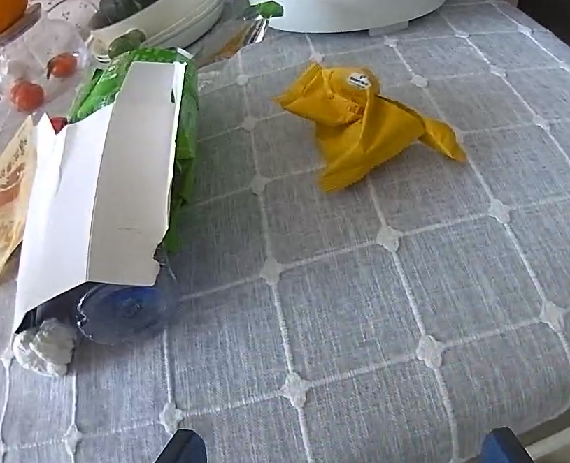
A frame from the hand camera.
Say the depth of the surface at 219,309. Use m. 0.245 meters.
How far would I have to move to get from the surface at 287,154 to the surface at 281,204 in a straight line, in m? 0.047 meters.
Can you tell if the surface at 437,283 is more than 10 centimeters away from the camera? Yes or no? Yes.
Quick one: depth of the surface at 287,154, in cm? 30.7 centimeters.
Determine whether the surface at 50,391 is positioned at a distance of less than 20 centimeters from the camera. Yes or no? No.
